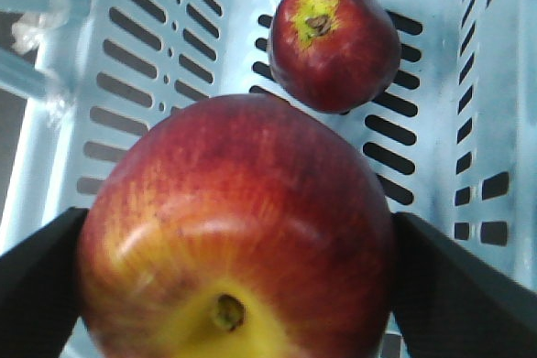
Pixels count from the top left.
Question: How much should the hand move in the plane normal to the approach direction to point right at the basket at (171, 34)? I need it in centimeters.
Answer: 4.3 centimeters to the left, 2.7 centimeters up.

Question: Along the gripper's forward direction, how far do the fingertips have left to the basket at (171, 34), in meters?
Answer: 0.168 meters.

